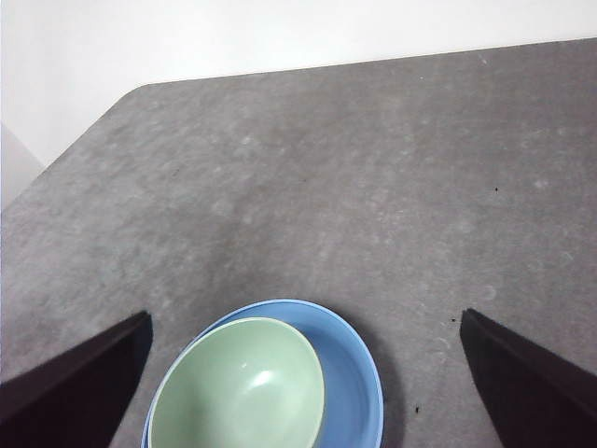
The left-right offset of the bowl at pixel 238,387 with respect to the end effector is 2.3 inches to the left.
To be aimed dead at the bowl at pixel 238,387, I should move in my camera view down.
Ignoring sideways offset, the bowl at pixel 238,387 is ahead of the fingertips along the approach axis by 7.2 inches.
